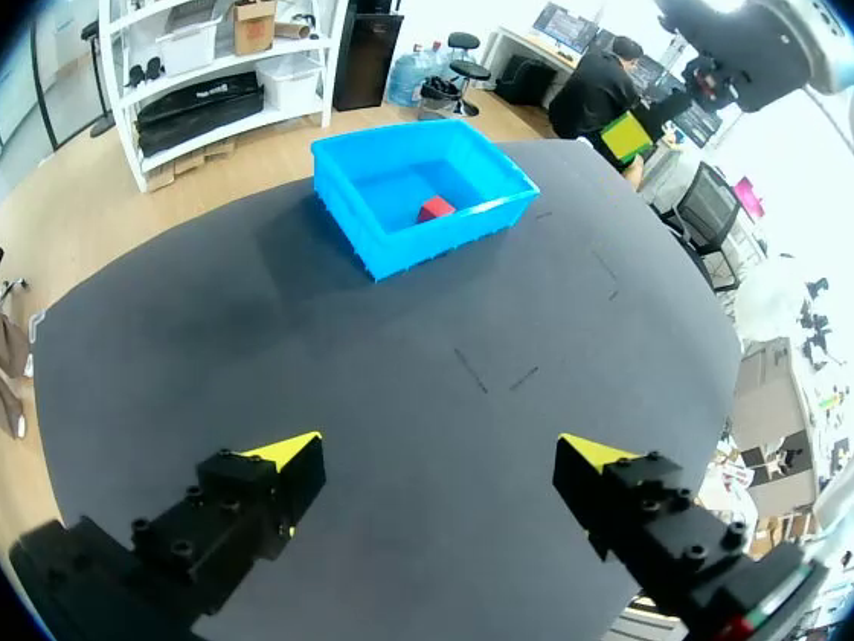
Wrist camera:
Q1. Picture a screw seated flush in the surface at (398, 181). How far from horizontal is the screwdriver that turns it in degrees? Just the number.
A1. 86

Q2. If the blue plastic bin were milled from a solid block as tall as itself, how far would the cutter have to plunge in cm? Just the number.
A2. 6.7

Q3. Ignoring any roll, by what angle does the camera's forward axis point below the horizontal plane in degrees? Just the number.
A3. 59

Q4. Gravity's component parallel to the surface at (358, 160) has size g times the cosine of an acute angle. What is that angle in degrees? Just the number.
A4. 5

